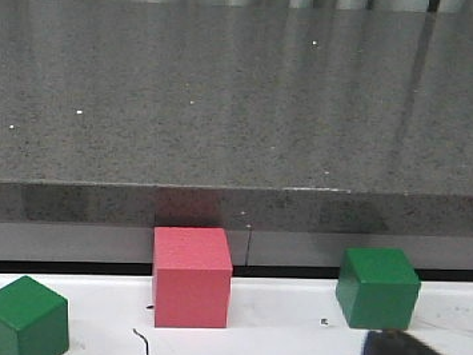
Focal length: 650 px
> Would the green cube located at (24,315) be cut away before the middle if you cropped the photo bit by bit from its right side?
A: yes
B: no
B
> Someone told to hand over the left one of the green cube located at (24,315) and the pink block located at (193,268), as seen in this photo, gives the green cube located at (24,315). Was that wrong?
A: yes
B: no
B
